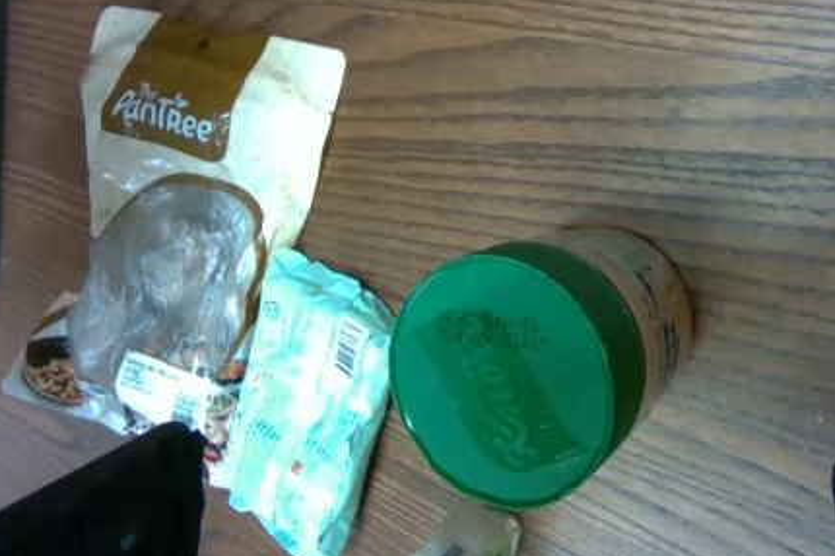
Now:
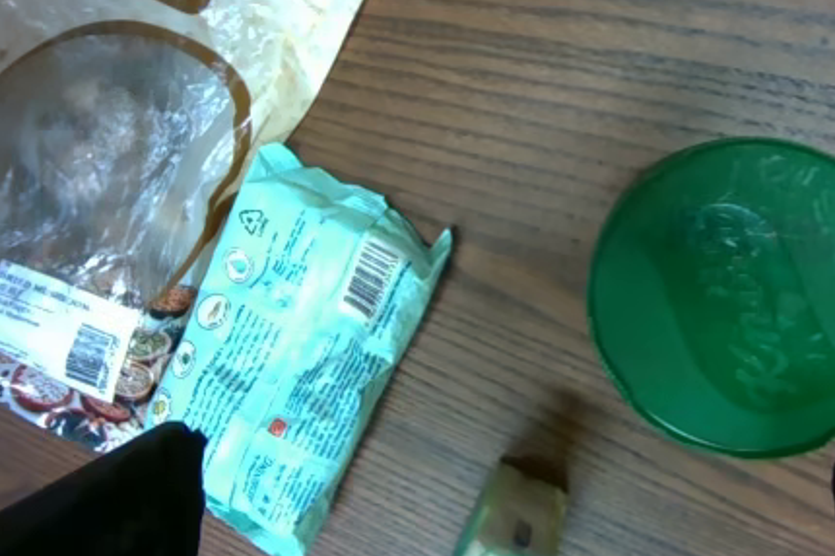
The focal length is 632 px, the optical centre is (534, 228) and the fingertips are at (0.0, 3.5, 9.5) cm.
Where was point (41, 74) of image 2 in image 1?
[133, 220]
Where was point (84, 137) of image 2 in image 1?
[166, 258]
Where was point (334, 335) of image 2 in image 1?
[331, 395]
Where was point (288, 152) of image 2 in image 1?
[295, 253]
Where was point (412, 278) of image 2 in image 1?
[373, 348]
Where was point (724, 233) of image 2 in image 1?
[472, 331]
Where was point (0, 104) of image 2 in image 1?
[111, 244]
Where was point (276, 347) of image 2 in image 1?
[294, 405]
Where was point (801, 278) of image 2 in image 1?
[528, 365]
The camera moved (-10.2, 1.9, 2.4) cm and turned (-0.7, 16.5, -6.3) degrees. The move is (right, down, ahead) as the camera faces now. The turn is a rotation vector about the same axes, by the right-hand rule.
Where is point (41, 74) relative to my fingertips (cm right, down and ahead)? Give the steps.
In image 1: (133, 220)
Lens distortion: small
Corrected for the turn = (133, 220) rotated by (0.7, -16.5, 6.3) degrees = (-185, 140)
Shift in x = -185 − 41 = -226 px
Pixels from centre = -185 − 534 = -719 px
Depth = (focal length × move right − pixels from centre × move ahead) ÷ shift = (632 × (-10.2) − (-719) × 2.4) ÷ (-226) = (-6446.4 − (-1725.6)) ÷ (-226) = -4720.8 ÷ (-226) = 20.9 cm
Right of the camera ≈ -16.5 cm
Down from the camera ≈ -5.1 cm
From the fingertips = (right, down, depth) − fingertips = (-16.5, -5.1, 20.9) − (0.0, 3.5, 9.5) = (-16.5, -8.6, 11.4) cm
Between the fingers? no
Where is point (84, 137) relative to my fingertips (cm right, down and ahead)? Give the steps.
In image 1: (166, 258)
Lens distortion: small
Corrected for the turn = (166, 258) rotated by (0.7, -16.5, 6.3) degrees = (-138, 194)
Shift in x = -138 − 84 = -222 px
Pixels from centre = -138 − 534 = -672 px
Depth = (focal length × move right − pixels from centre × move ahead) ÷ shift = (632 × (-10.2) − (-672) × 2.4) ÷ (-222) = (-6446.4 − (-1612.8)) ÷ (-222) = -4833.6 ÷ (-222) = 21.8 cm
Right of the camera ≈ -15.7 cm
Down from the camera ≈ -3.2 cm
From the fingertips = (right, down, depth) − fingertips = (-15.7, -3.2, 21.8) − (0.0, 3.5, 9.5) = (-15.7, -6.7, 12.3) cm
Between the fingers? no
